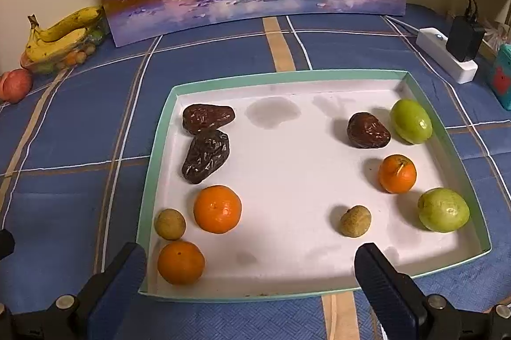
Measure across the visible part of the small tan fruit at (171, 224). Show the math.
Real size ≈ 2.7 cm
Endpoints: (153, 224), (186, 224)
Apparent size = 186 - 153 = 33 px
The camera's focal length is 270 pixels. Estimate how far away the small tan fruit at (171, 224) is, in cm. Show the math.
Distance from the camera = focal length * real size / apparent size = 270 * 2.7 / 33 = 22.1 cm
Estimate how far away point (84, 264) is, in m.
0.220
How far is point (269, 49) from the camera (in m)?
0.363
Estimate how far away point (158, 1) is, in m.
0.405
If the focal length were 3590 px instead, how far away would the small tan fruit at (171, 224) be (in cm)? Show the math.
Distance from the camera = focal length * real size / apparent size = 3590 * 2.7 / 33 = 293.7 cm
